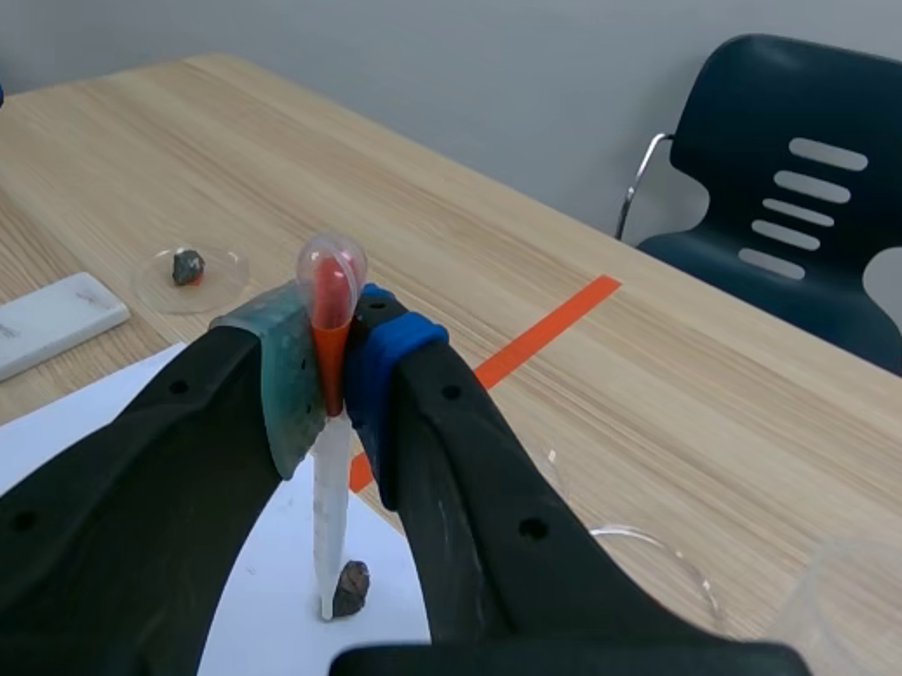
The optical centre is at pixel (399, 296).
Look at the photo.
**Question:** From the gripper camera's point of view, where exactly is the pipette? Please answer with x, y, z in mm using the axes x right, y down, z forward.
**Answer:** [-10, -5, 98]

